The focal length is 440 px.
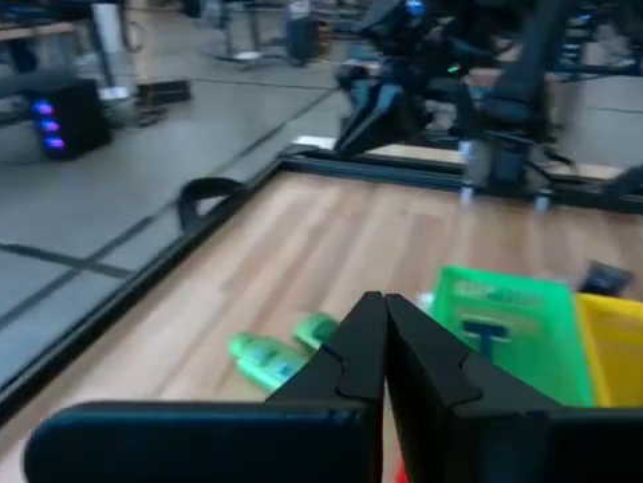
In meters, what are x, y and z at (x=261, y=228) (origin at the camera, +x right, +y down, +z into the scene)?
(-0.079, -0.017, 0.591)

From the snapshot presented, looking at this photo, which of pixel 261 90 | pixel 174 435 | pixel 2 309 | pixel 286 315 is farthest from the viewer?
pixel 261 90

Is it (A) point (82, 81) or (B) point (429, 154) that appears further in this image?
(A) point (82, 81)

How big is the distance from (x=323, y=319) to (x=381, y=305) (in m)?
0.301

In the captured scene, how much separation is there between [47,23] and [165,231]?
2.479m

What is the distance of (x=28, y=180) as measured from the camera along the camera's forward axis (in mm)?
3026

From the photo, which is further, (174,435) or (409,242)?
(409,242)

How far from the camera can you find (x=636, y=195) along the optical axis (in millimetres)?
607

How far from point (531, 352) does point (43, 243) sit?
8.222ft

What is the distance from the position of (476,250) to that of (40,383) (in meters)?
0.465

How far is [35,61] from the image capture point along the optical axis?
3.710m

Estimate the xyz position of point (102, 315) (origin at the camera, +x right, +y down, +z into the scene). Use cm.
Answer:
(-20.9, 7.1, 42.4)

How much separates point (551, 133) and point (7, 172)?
365.2cm

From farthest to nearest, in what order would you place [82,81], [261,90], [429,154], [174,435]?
1. [261,90]
2. [82,81]
3. [429,154]
4. [174,435]

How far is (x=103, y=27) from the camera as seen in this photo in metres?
4.063

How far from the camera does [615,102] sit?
145.14 inches

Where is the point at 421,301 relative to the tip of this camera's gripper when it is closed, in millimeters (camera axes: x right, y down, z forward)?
(89, 42, 339)

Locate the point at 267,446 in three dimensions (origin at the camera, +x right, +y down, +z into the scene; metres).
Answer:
(-0.004, 0.016, 0.035)

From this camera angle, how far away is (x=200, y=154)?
10.977ft

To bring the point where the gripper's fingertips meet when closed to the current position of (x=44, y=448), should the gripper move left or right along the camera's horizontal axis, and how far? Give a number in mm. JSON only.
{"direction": "left", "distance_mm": 38}

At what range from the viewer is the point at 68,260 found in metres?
2.139

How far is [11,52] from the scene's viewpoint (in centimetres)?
357.1

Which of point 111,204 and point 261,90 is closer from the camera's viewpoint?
point 111,204

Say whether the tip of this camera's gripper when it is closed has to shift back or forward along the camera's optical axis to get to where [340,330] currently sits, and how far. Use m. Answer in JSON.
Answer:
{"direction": "back", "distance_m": 0.025}

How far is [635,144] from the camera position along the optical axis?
112.22 inches

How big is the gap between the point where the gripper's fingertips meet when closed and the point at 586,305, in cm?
32.6

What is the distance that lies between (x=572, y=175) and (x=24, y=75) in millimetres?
4044
